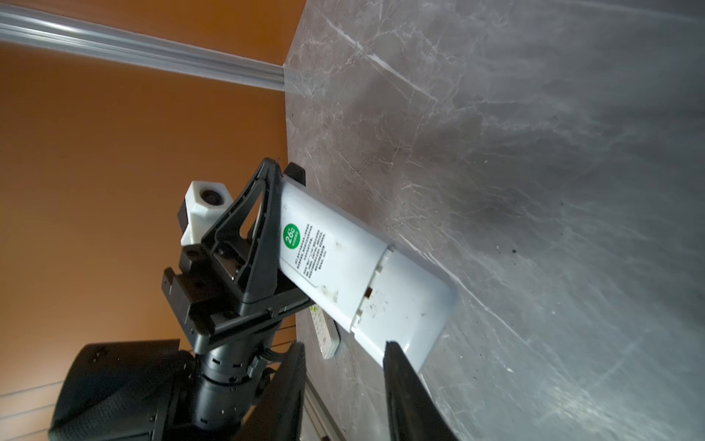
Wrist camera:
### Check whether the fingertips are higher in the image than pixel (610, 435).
yes

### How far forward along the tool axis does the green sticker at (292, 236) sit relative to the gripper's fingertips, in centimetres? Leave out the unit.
7.1

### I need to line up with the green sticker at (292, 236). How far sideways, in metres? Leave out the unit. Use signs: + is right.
-0.031

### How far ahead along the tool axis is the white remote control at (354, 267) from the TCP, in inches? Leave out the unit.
1.7

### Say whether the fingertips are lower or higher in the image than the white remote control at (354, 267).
lower

